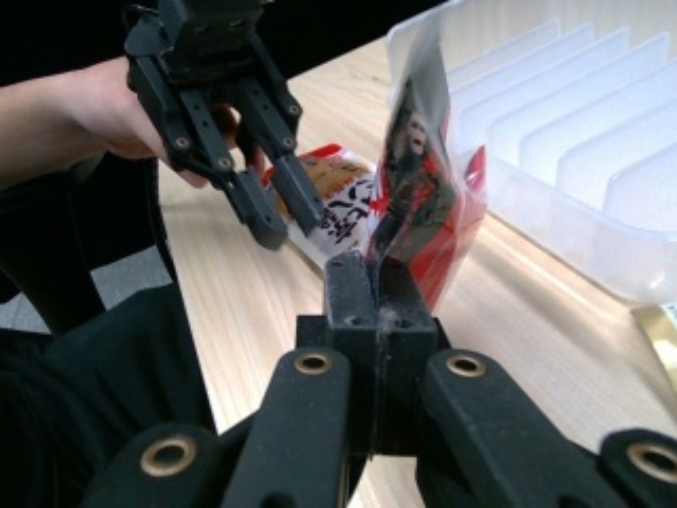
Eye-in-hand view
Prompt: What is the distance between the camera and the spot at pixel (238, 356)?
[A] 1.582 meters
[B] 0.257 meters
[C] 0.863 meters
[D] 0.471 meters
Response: [B]

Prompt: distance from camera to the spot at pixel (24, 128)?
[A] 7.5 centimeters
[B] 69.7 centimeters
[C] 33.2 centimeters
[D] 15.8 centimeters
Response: [C]

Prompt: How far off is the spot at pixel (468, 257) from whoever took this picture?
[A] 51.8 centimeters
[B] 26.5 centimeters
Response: [B]

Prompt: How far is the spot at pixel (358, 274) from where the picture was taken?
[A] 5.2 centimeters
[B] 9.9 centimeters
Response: [B]

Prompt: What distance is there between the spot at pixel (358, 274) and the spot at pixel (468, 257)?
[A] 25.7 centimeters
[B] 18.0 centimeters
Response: [B]

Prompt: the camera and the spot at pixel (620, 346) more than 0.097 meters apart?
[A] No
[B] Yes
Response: [B]

